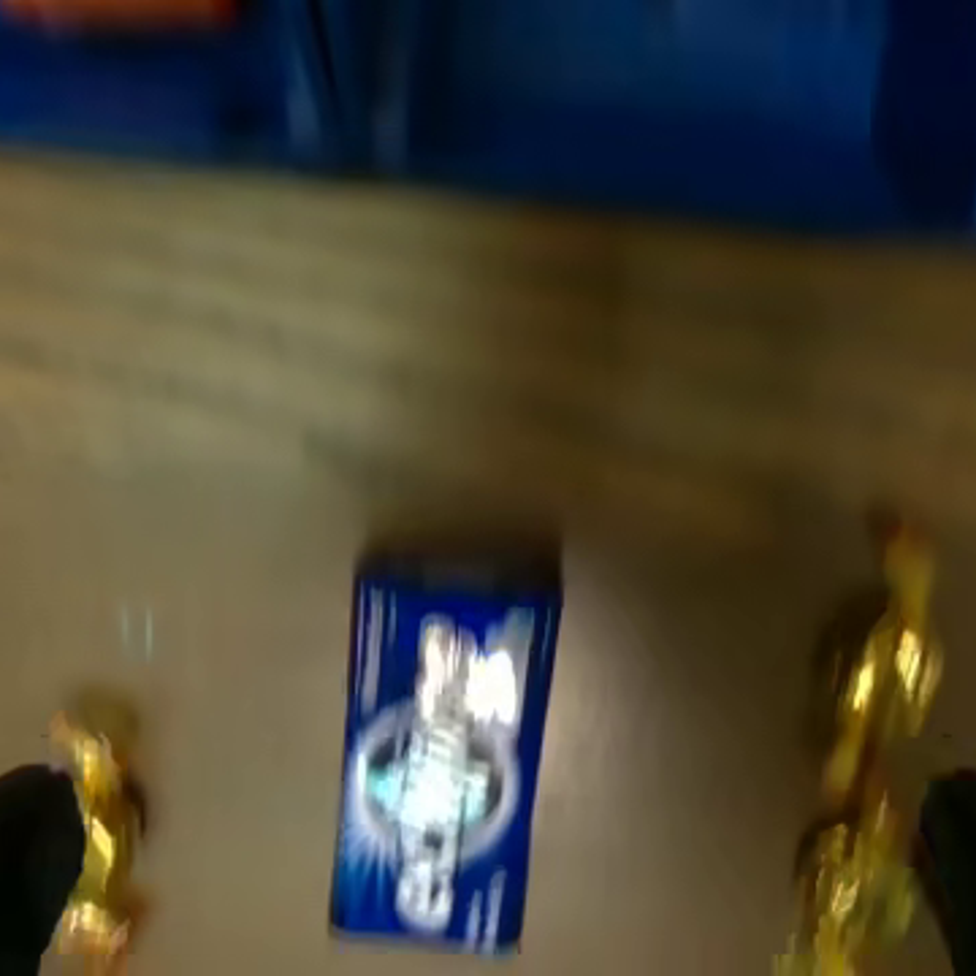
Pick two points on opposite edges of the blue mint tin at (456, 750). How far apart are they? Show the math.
Physical size ≈ 3.6 cm
Endpoints: (346, 742), (538, 757)
Size in pixels = √((538 − 346)² + (757 − 742)²) = 193 px
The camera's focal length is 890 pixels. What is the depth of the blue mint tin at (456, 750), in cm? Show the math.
Distance = focal length × physical size ÷ size in pixels = 890 × 3.6 ÷ 193 = 16.6 cm
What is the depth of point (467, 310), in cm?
17.8
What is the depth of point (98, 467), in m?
0.18
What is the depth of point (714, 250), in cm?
17.7
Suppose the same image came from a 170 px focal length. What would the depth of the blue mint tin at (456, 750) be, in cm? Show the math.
Distance = focal length × physical size ÷ size in pixels = 170 × 3.6 ÷ 193 = 3.2 cm
